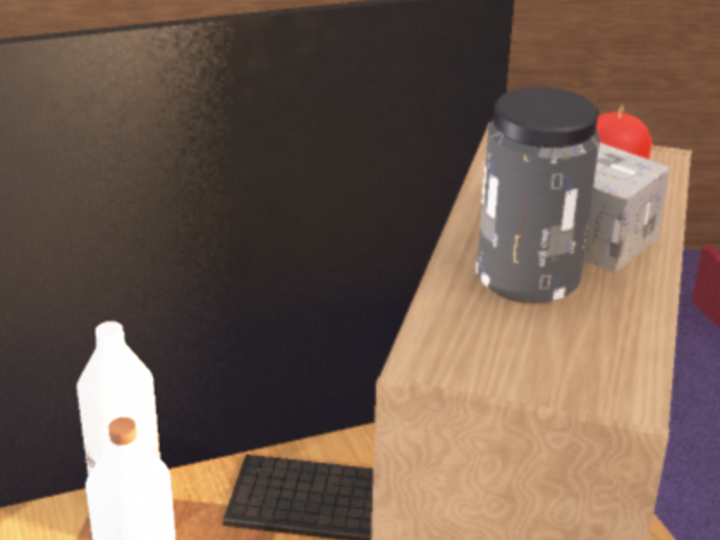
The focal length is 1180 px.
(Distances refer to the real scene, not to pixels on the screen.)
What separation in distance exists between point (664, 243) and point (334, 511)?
76.3 cm

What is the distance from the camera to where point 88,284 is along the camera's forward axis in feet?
5.688

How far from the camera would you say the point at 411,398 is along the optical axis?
0.780 meters

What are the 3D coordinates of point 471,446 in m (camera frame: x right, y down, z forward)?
(0.074, 0.117, 0.787)

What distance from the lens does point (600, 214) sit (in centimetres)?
88.5

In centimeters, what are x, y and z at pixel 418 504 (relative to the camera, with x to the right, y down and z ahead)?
(4.1, 16.3, 82.8)

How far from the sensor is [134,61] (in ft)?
5.180

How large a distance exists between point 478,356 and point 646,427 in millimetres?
124

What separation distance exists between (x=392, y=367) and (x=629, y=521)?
18.7 cm

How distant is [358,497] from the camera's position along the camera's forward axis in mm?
1584

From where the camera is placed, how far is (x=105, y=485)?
49.41 inches

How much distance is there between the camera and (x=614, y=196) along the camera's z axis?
0.870 metres

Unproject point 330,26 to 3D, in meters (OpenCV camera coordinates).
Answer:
(-0.041, -0.343, 1.652)

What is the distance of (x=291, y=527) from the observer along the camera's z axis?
1540 mm

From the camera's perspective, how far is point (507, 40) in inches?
69.50

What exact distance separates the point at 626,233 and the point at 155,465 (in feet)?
2.035
